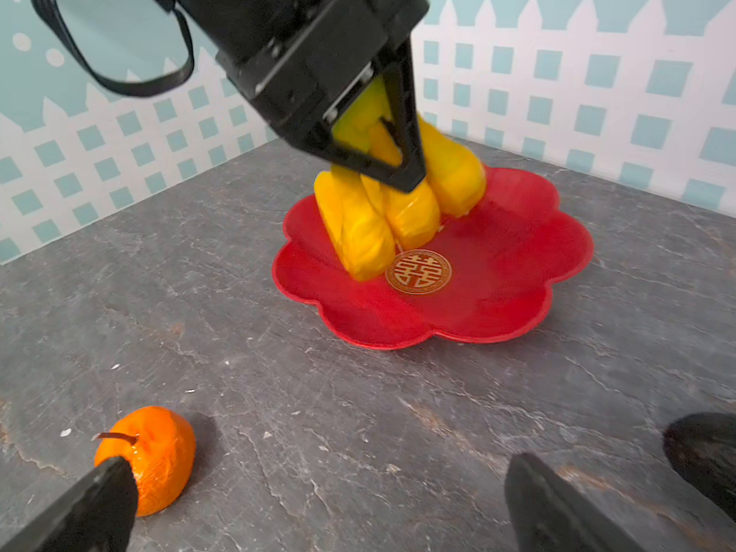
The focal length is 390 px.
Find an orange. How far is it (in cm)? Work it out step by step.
Pixel: (159, 451)
Opposite edges: (121, 419), (182, 492)
Span in the image = √((182 - 121)² + (492 - 419)²) = 95 px
Physical span ≈ 5.8 cm
Depth = focal length × physical span / span in the image = 390 × 5.8 / 95 = 23.8 cm
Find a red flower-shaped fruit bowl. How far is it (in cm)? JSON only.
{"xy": [497, 288], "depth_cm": 32.9}
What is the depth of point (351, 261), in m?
0.232
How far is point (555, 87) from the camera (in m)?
0.468
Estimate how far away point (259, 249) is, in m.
0.450
